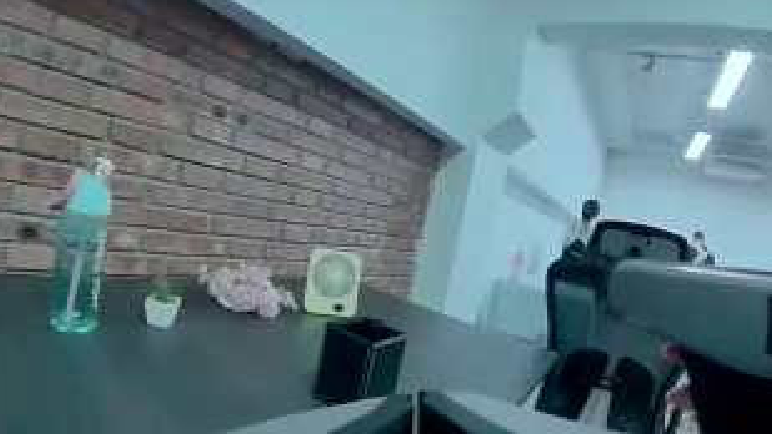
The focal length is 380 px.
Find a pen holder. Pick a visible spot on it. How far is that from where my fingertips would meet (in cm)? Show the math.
Where the fingertips would meet: pixel (449, 382), depth ≈ 11.0 cm
Pen holder: pixel (356, 362), depth ≈ 48.2 cm
Ahead = object depth - fingertip depth = 48.2 - 11.0 = 37.2 cm
Right of the fingertips ≈ -9.9 cm
Down from the fingertips ≈ 15.4 cm
Total distance = sqrt(ahead^2 + right^2 + down^2) = sqrt(37.2^2 + (-9.9)^2 + 15.4^2) = 41.5 cm
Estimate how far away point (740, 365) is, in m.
0.10
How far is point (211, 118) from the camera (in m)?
0.88
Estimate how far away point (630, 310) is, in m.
0.13
